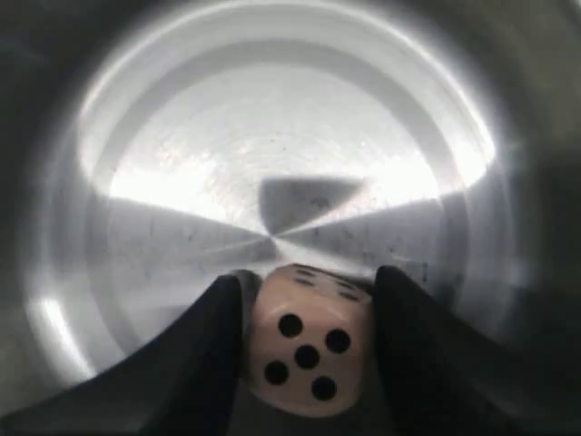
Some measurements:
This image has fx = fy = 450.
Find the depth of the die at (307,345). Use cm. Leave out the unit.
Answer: 10.2
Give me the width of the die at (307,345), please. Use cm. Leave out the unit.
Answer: 2.8
